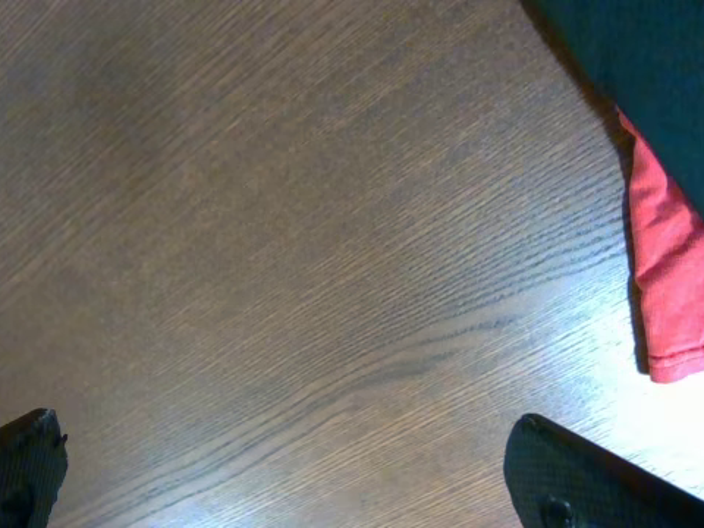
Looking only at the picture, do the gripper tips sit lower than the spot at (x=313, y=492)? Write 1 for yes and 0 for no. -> 0
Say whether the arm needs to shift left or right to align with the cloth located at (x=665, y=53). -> right
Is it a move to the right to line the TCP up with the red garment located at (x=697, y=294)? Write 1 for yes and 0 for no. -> 1
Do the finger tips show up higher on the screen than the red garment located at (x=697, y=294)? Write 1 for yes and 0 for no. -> 0
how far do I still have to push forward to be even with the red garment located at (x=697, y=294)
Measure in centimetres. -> about 12.8 centimetres
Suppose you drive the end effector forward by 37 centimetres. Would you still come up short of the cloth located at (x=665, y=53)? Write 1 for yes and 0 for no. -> 0
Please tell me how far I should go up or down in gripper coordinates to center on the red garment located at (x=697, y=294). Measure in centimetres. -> down by 3.6 centimetres
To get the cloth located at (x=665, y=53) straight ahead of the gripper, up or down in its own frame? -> up
